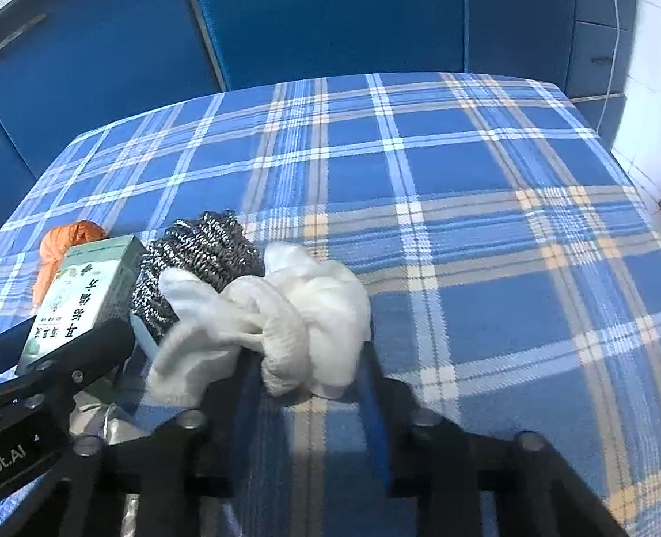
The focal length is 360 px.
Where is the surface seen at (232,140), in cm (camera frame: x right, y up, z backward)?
(-7.4, 9.8, -25.1)

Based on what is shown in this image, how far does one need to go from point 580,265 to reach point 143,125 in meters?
0.391

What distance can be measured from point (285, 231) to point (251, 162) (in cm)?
7.7

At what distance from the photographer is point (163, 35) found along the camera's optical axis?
15.45 inches

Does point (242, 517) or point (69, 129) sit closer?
point (242, 517)

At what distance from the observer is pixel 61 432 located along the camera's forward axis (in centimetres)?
7.3

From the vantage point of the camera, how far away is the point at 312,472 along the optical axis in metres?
0.108

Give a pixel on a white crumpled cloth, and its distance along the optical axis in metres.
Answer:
(293,317), 0.108 metres

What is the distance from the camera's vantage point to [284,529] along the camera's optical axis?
95mm

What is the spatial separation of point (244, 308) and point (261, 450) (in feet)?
0.176

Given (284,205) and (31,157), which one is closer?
(284,205)

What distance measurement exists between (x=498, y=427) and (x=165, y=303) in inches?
5.24

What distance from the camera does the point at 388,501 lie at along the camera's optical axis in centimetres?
9.8

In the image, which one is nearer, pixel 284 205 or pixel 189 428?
pixel 189 428

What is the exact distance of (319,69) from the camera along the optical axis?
522mm

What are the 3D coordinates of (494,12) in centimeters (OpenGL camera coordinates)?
(33.9, 50.4, -51.0)

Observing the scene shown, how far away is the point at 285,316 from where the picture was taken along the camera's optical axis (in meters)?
0.108

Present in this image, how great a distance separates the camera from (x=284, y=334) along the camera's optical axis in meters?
0.105
